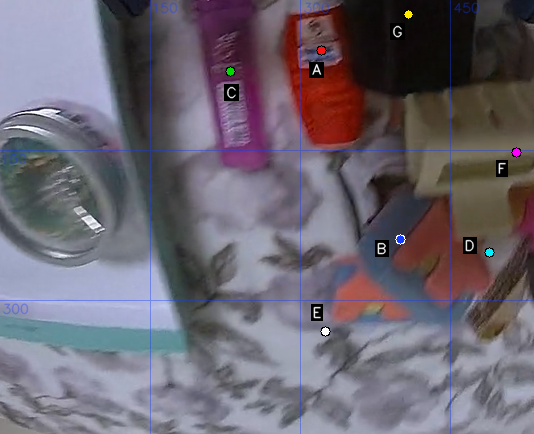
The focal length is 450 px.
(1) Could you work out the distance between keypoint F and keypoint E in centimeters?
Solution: Best guess: 16 cm.
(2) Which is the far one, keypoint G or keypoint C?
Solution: Keypoint C is the more distant one.
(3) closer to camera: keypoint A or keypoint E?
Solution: That's keypoint A.
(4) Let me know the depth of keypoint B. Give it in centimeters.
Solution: It's 16 cm away.
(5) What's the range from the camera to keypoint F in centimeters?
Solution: Close to 12 cm.
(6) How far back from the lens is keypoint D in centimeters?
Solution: 22 cm.
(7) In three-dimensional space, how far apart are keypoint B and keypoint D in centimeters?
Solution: Straight line: 9 cm.
